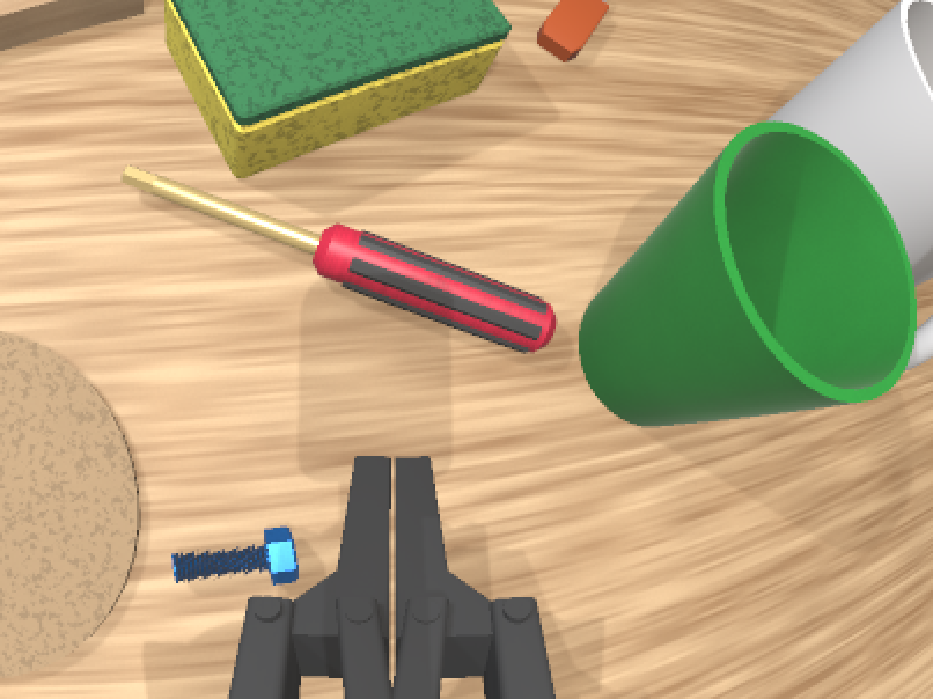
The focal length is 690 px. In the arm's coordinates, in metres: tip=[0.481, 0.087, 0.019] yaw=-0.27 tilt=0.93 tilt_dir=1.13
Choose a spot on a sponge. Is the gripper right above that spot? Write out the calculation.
Sponge: at (327, 35)
Where the gripper would land if lowered vertically: (360, 493)
Gap right in the picture ≈ -0.019 m
Gap up in the picture ≈ 0.119 m
Picture right, in the arm's axes = (cos(yaw), sin(yaw)) = (cos(-0.27), sin(-0.27)) = (0.964, -0.267)
Picture up, in the arm's axes = (-sin(yaw), cos(yaw)) = (0.267, 0.964)
Move = gap right × picture right + gap up × picture up = -0.019 × (0.964, -0.267) + 0.119 × (0.267, 0.964) = (0.013, 0.120) m
Goal = tip + move = (0.481, 0.087) + (0.013, 0.120) = (0.494, 0.207) m
Distance to move = √(0.013² + 0.120²) = 0.121 m
Lined up (within 0.02 m)? 0.121 ≥ 0.02, so no
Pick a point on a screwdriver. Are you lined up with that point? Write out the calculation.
Screwdriver: at (385, 271)
Where the gripper would land if lowered vertically: (360, 493)
Gap right in the picture ≈ 0.002 m
Gap up in the picture ≈ 0.058 m
Picture right, in the arm's axes = (cos(yaw), sin(yaw)) = (cos(-0.27), sin(-0.27)) = (0.964, -0.267)
Picture up, in the arm's axes = (-sin(yaw), cos(yaw)) = (0.267, 0.964)
Move = gap right × picture right + gap up × picture up = 0.002 × (0.964, -0.267) + 0.058 × (0.267, 0.964) = (0.017, 0.055) m
Goal = tip + move = (0.481, 0.087) + (0.017, 0.055) = (0.498, 0.142) m
Distance to move = √(0.017² + 0.055²) = 0.058 m
Lined up (within 0.02 m)? 0.058 ≥ 0.02, so no
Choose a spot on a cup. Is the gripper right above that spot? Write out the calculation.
Cup: at (795, 274)
Where the gripper would land if lowered vertically: (360, 493)
Gap right in the picture ≈ 0.117 m
Gap up in the picture ≈ 0.055 m
Picture right, in the arm's axes = (cos(yaw), sin(yaw)) = (cos(-0.27), sin(-0.27)) = (0.964, -0.267)
Picture up, in the arm's axes = (-sin(yaw), cos(yaw)) = (0.267, 0.964)
Move = gap right × picture right + gap up × picture up = 0.117 × (0.964, -0.267) + 0.055 × (0.267, 0.964) = (0.127, 0.022) m
Goal = tip + move = (0.481, 0.087) + (0.127, 0.022) = (0.608, 0.109) m
Distance to move = √(0.127² + 0.022²) = 0.129 m
Lined up (within 0.02 m)? 0.129 ≥ 0.02, so no
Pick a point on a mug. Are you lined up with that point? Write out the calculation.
Mug: at (927, 153)
Where the gripper would land if lowered vertically: (360, 493)
Gap right in the picture ≈ 0.141 m
Gap up in the picture ≈ 0.078 m
Picture right, in the arm's axes = (cos(yaw), sin(yaw)) = (cos(-0.27), sin(-0.27)) = (0.964, -0.267)
Picture up, in the arm's axes = (-sin(yaw), cos(yaw)) = (0.267, 0.964)
Move = gap right × picture right + gap up × picture up = 0.141 × (0.964, -0.267) + 0.078 × (0.267, 0.964) = (0.157, 0.038) m
Goal = tip + move = (0.481, 0.087) + (0.157, 0.038) = (0.638, 0.125) m
Distance to move = √(0.157² + 0.038²) = 0.162 m
Lined up (within 0.02 m)? 0.162 ≥ 0.02, so no
